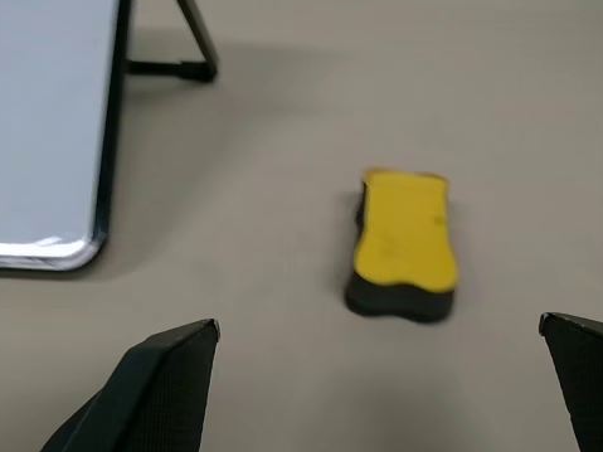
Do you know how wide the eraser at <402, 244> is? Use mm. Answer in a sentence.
The width of the eraser at <402, 244> is 35 millimeters.
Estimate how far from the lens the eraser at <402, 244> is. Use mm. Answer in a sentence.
From the viewpoint of this photo, the eraser at <402, 244> is 179 millimeters away.
